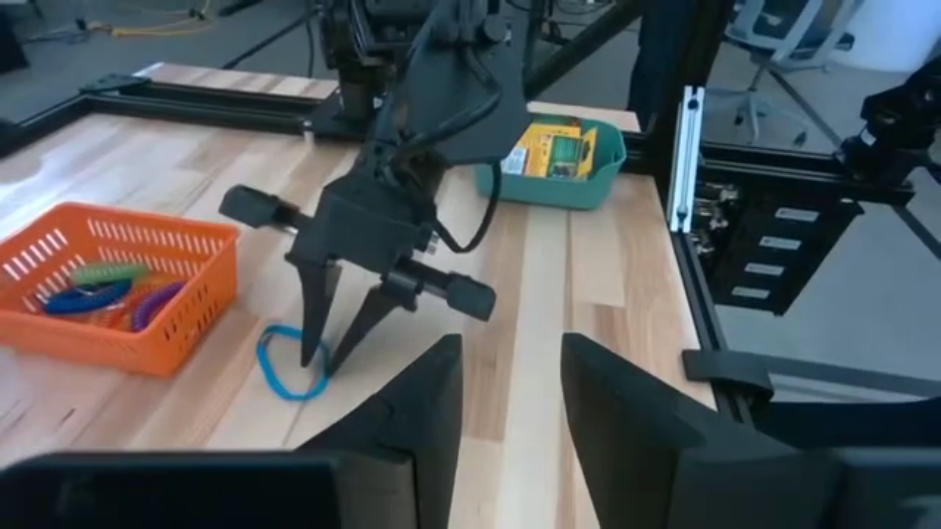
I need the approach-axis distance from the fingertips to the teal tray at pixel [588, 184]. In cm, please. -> 38.0 centimetres
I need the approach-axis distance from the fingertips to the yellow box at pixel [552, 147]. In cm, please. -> 42.4 centimetres
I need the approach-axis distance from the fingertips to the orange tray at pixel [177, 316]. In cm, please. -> 17.7 centimetres
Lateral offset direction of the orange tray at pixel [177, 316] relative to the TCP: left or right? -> left
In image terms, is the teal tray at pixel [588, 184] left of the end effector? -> no
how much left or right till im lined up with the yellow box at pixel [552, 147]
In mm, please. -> right 71 millimetres
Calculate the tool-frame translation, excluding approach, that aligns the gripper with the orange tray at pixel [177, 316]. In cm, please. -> left 20.1 centimetres, down 7.7 centimetres
